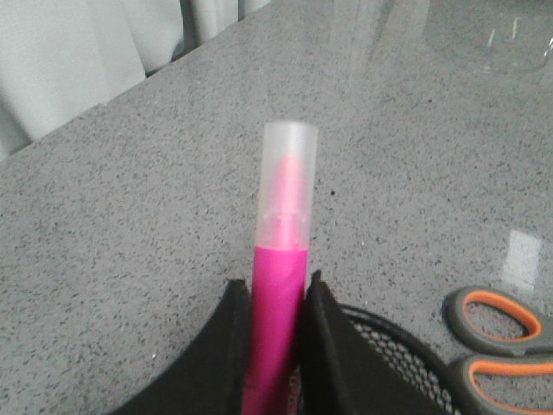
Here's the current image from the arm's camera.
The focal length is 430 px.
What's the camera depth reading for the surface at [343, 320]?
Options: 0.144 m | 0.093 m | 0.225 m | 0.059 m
0.093 m
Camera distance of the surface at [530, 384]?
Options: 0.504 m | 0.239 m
0.239 m
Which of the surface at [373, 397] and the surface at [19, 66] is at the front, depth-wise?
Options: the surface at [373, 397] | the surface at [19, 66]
the surface at [373, 397]
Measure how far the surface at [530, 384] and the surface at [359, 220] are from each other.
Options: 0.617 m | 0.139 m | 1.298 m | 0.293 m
0.139 m
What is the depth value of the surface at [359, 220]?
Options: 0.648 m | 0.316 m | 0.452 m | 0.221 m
0.316 m
